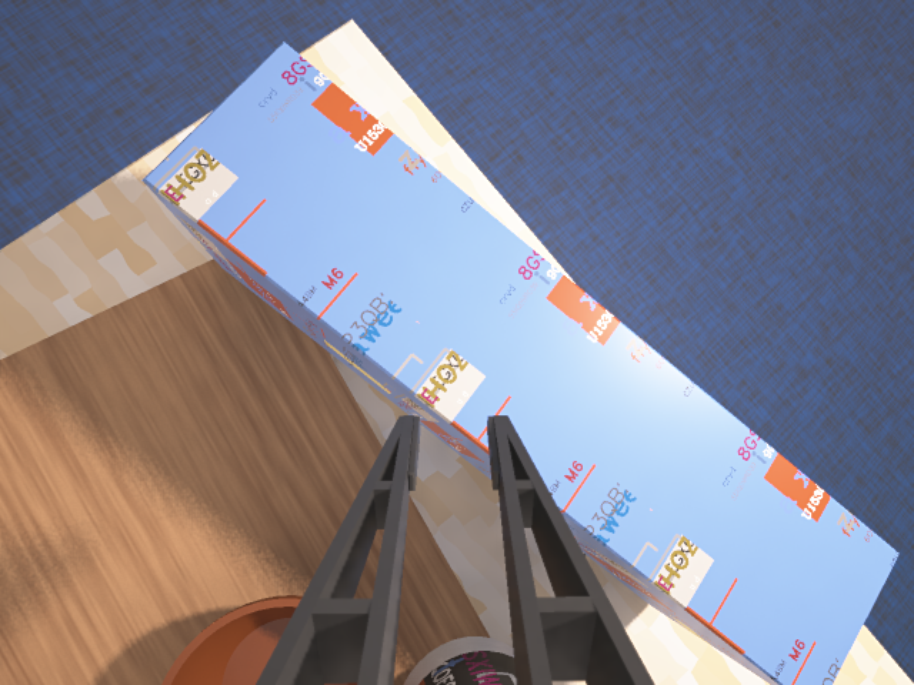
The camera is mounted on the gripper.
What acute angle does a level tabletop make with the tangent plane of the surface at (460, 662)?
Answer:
90°
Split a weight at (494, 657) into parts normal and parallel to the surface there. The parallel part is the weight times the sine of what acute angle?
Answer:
90°
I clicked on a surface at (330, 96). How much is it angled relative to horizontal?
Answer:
1°
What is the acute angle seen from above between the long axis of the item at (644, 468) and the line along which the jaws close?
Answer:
38°
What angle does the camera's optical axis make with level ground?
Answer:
77°
